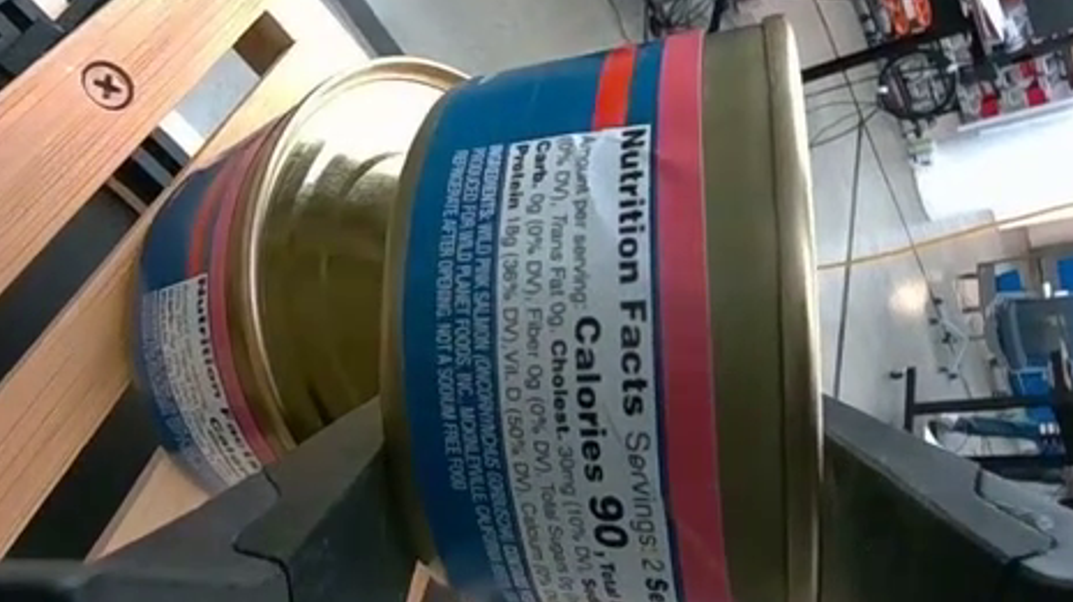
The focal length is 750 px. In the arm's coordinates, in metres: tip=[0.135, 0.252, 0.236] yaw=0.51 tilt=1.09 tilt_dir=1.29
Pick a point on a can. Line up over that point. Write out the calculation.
Can: pixel (601, 301)
Where the gripper would land: (301, 439)
Error right in the picture ≈ -0.029 m (measured in the arm's xy plane; from this camera angle, the point appears right of the landing spot)
Error up in the picture ≈ 0.006 m
Picture right, in the arm's axes = (cos(yaw), sin(yaw)) = (cos(0.51), sin(0.51)) = (0.873, 0.488)
Picture up, in the arm's axes = (-sin(yaw), cos(yaw)) = (-0.488, 0.873)
Move = error right × picture right + error up × picture up = -0.029 × (0.873, 0.488) + 0.006 × (-0.488, 0.873) = (-0.028, -0.009) m
Target = tip + move = (0.135, 0.252) + (-0.028, -0.009) = (0.107, 0.243) m
Length of the move = √((-0.028)² + (-0.009)²) = 0.029 m
Lined up before moving (within 0.02 m)? 0.029 ≥ 0.02, so no
